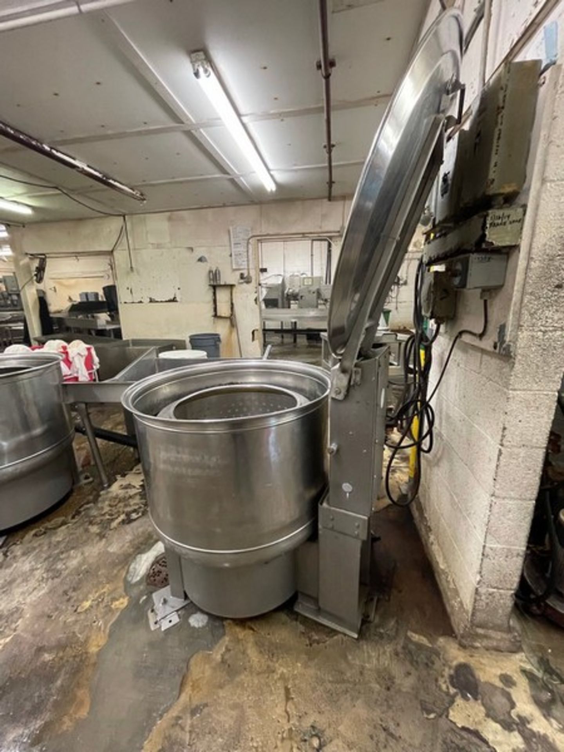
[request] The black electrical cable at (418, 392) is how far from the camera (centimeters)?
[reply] Approximately 161.7 cm.
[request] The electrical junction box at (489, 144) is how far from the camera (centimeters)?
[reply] Approximately 103.0 cm.
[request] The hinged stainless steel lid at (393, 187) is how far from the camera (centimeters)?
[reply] Approximately 87.4 cm.
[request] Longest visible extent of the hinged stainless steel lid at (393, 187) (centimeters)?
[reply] It measures roughly 84.9 cm.
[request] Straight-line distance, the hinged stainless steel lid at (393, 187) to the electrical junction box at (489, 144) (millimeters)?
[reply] Roughly 391 mm.
